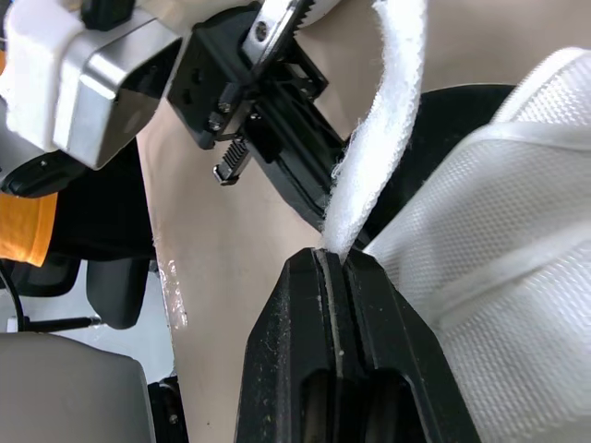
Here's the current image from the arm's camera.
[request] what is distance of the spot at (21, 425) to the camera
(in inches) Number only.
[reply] 9
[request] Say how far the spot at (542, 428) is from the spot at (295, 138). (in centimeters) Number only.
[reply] 11
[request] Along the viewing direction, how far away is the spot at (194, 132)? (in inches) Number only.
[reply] 6
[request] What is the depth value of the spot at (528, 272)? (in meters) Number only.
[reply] 0.08
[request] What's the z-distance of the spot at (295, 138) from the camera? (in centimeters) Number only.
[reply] 14
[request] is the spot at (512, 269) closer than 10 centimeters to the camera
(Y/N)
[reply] Y
